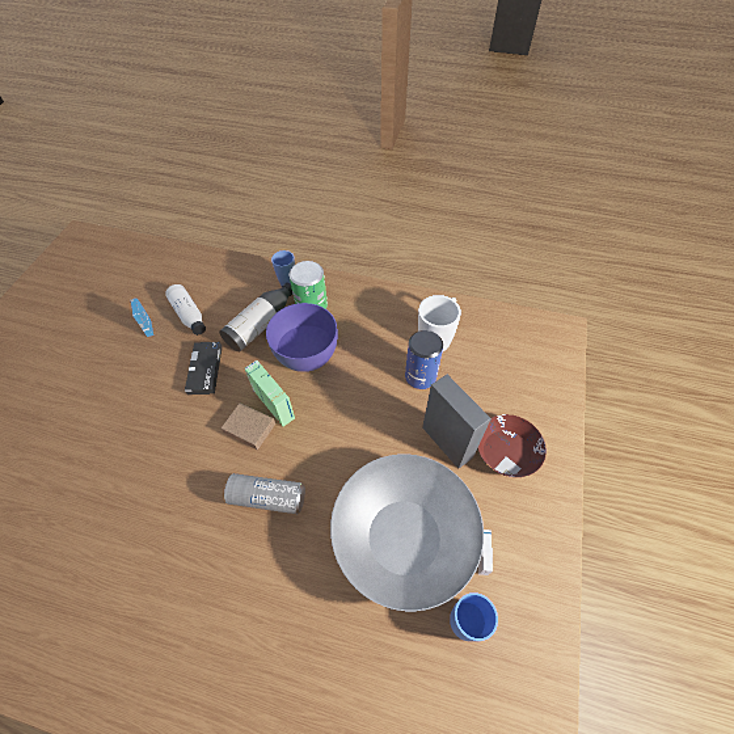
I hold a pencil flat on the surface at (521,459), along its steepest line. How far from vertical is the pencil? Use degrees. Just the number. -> 89
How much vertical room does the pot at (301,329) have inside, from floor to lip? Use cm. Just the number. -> 6
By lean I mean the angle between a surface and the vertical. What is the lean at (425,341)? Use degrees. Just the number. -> 90
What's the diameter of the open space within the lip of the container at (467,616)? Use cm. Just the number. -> 6
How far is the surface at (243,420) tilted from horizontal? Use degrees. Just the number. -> 0
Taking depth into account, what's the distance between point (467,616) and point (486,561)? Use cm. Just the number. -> 9
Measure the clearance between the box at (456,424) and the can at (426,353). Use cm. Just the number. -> 7
